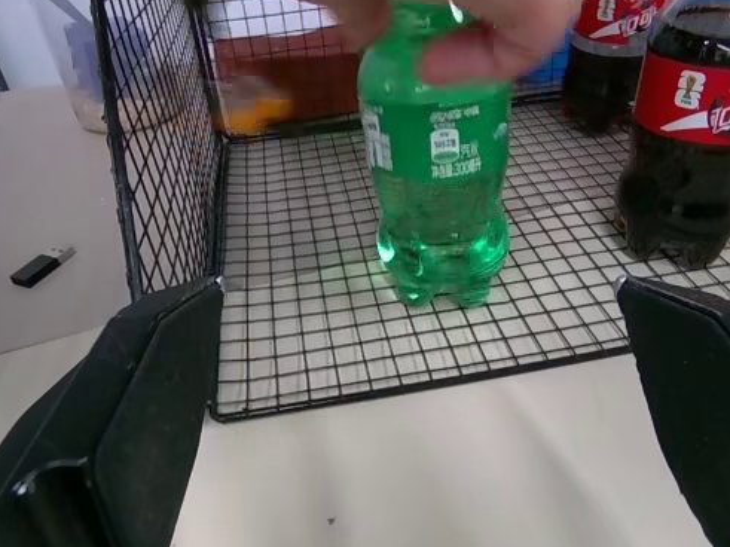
How much distance separates the camera from pixel (140, 292)? Roughly is fine.
Answer:
7 in
From the camera's point of view, is pixel (701, 384) more than 1.2 in away?
Answer:
yes
Depth of the bottle near (437, 193) from the viewer? Roughly is fine.
Answer:
9 in
